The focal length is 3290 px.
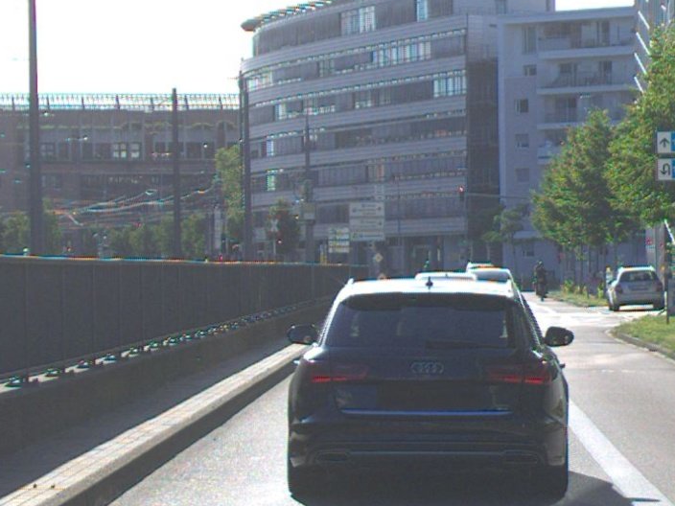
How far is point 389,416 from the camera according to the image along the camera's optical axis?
20272mm

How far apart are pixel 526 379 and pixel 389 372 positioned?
0.87m

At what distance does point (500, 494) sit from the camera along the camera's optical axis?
21.2 meters

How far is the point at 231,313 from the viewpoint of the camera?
44323mm

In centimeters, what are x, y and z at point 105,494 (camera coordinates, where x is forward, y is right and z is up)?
(1961, -137, -143)

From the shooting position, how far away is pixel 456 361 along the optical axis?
66.4 feet

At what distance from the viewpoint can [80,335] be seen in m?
27.5

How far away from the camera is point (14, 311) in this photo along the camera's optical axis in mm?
23731

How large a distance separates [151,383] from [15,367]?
8.18 metres

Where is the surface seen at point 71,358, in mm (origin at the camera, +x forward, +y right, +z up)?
(26912, -2169, -861)

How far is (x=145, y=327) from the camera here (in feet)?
108

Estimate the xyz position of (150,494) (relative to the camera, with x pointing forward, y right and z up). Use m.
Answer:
(21.13, -1.20, -1.54)

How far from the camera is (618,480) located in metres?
22.8

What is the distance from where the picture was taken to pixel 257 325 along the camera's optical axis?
47980 millimetres

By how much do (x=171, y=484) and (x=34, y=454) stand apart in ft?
4.53
